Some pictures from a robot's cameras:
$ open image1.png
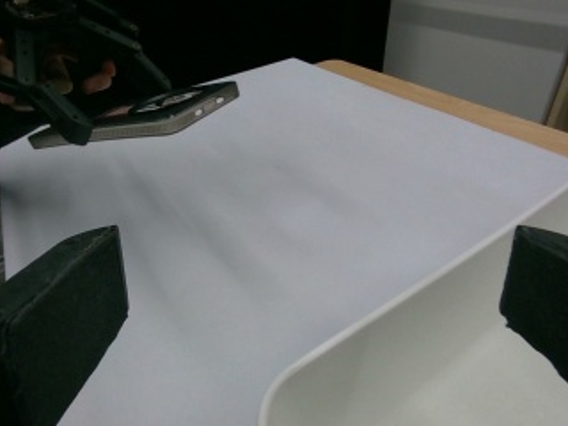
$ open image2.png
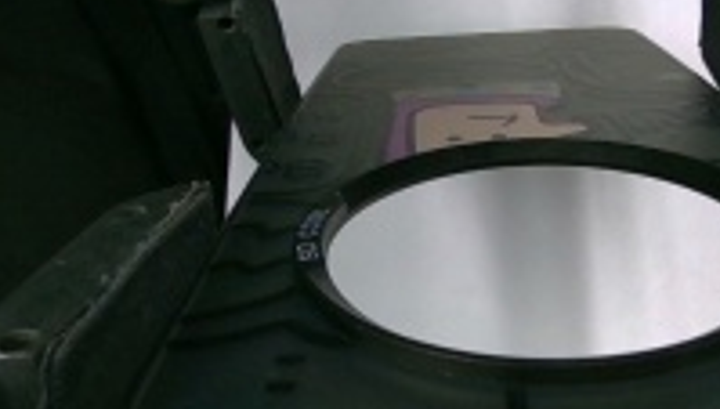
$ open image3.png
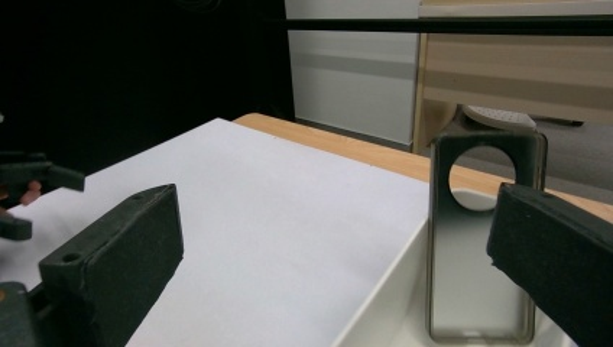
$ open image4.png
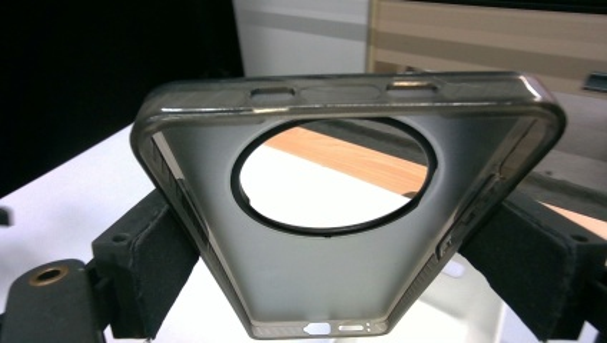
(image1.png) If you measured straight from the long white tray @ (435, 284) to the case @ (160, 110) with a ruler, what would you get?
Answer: Around 182 millimetres, point to point.
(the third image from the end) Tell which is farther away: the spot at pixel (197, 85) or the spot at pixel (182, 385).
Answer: It's the spot at pixel (197, 85).
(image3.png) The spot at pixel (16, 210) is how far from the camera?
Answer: Roughly 487 millimetres from the viewpoint.
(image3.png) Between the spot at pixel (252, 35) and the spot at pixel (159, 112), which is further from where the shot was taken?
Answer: The farther one is the spot at pixel (252, 35).
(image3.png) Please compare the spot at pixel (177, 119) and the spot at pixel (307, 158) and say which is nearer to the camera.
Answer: That's the spot at pixel (307, 158).
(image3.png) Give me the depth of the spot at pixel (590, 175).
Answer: It's roughly 1341 millimetres from the lens.
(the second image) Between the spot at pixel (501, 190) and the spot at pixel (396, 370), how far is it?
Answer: Looks like 163 millimetres.
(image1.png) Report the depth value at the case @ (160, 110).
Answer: The depth is 234 millimetres.
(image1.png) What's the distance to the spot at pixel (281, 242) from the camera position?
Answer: Roughly 318 millimetres from the viewpoint.
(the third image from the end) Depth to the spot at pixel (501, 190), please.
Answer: Roughly 228 millimetres.
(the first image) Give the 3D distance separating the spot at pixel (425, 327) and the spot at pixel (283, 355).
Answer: I'd say 97 millimetres.
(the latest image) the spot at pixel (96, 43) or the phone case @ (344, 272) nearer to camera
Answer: I'd say the phone case @ (344, 272).
